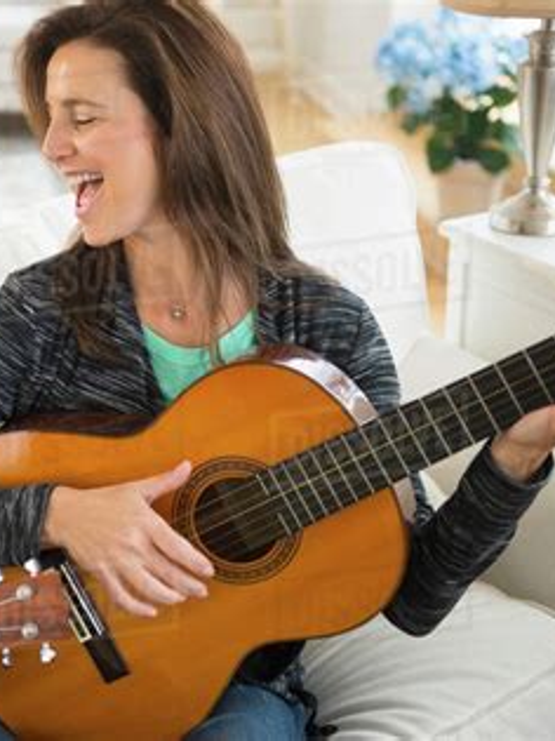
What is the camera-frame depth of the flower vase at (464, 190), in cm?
194.6
